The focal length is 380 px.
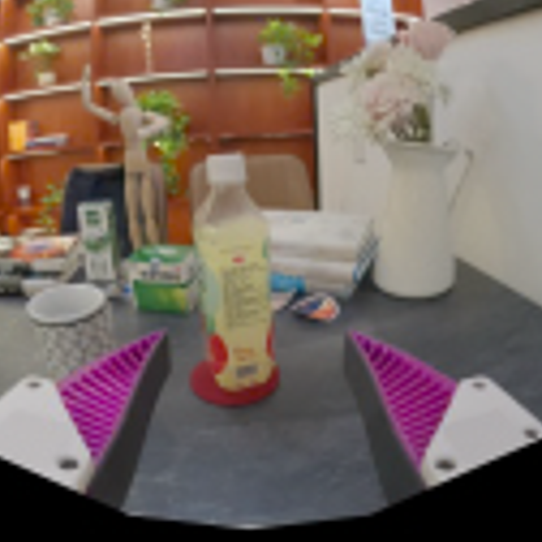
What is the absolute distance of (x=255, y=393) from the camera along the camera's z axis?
340 mm

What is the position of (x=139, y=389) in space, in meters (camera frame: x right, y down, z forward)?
(-0.041, 0.040, 0.112)

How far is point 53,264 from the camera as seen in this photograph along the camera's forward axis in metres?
0.548

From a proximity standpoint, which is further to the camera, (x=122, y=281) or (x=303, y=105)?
(x=303, y=105)

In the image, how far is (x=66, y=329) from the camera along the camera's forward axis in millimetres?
288

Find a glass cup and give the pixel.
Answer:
[70, 329]

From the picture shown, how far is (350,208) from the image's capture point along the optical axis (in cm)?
118.2

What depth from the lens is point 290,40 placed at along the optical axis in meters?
2.034

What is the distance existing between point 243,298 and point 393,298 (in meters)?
0.280

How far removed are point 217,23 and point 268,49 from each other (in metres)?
0.448

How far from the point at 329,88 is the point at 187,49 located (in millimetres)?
1468

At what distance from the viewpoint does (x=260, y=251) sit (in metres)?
0.299

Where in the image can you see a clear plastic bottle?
[238, 268]

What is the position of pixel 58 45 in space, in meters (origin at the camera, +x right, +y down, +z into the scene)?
(-1.547, -1.540, 2.013)

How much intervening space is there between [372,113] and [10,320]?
0.560 m

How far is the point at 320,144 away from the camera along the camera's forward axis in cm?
142.2

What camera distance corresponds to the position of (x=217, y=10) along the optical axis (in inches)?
78.66

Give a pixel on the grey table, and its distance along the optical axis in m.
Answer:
(501,354), 0.342 m

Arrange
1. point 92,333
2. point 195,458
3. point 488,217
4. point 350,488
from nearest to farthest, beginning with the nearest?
1. point 350,488
2. point 195,458
3. point 92,333
4. point 488,217
